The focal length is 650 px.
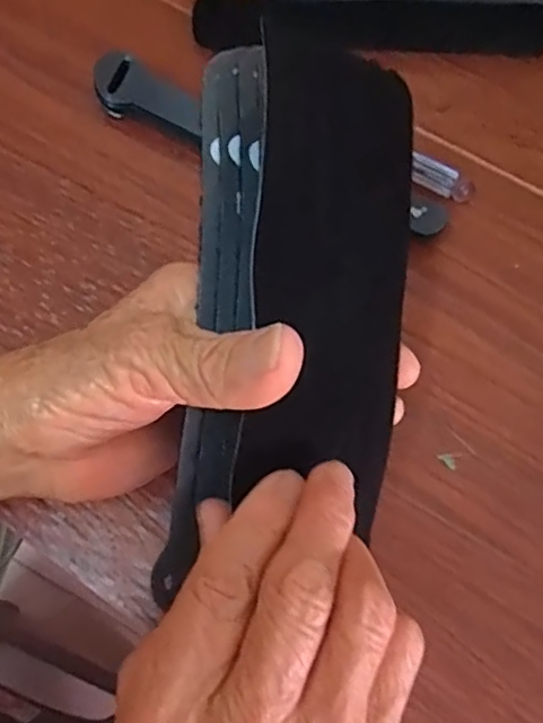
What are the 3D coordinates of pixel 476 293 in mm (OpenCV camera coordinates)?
(102, -34, 327)

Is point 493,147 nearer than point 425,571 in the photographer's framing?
No

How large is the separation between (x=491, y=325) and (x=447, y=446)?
6.6 centimetres

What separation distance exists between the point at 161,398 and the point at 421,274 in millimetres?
178

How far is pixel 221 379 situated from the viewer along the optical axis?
18.0cm

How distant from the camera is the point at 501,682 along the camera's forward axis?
267mm

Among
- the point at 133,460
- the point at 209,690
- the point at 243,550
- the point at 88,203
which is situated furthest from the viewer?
the point at 88,203

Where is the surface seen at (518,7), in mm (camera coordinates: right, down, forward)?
(138, -198, 369)

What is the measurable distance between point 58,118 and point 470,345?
25.8 cm

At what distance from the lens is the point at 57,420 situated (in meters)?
0.20

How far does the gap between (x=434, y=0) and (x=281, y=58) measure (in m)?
0.09

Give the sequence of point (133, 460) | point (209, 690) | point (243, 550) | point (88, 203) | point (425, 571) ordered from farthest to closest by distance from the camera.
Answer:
point (88, 203)
point (425, 571)
point (133, 460)
point (243, 550)
point (209, 690)

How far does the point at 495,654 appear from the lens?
27.1cm

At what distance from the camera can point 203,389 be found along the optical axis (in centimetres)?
18.4

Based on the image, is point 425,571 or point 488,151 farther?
point 488,151

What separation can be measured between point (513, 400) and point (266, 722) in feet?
0.66

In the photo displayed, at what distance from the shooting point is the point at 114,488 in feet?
0.76

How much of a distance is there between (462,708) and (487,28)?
0.35 m

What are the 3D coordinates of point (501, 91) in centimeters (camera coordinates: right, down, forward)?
(13.1, -15.4, 37.7)

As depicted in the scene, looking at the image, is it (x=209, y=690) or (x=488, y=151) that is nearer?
(x=209, y=690)

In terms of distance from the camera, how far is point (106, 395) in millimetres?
195

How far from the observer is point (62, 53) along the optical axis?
15.04 inches

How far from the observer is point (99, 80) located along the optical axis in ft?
1.15
